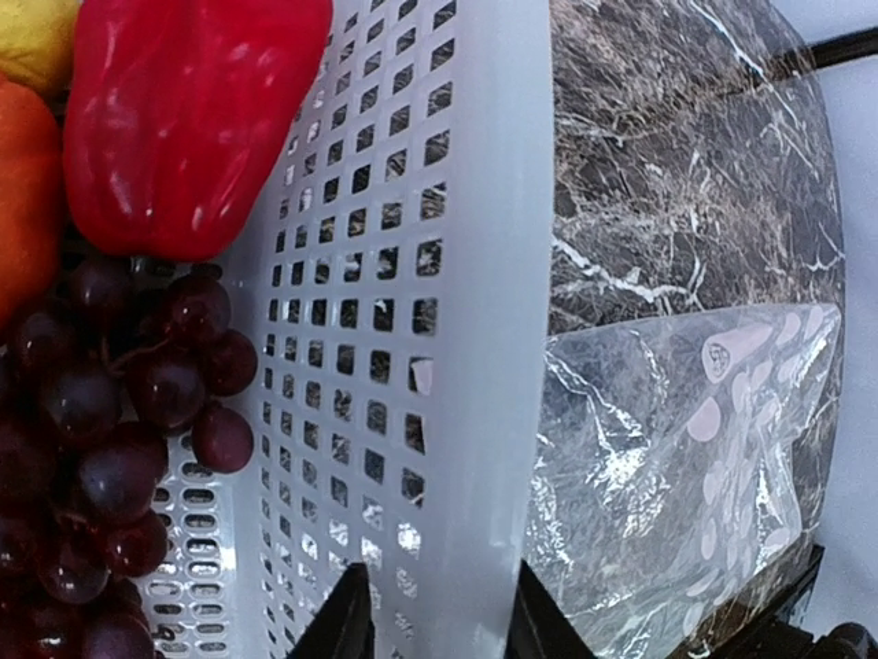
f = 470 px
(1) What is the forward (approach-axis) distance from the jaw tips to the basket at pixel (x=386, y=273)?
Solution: approx. 2.5 cm
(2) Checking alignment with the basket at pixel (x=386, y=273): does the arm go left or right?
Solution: left
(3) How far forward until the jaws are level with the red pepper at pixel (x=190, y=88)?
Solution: approx. 3.7 cm
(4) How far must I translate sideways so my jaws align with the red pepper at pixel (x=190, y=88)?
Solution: 5.5 cm to the left
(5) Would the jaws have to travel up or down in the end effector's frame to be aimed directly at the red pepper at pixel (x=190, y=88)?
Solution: up
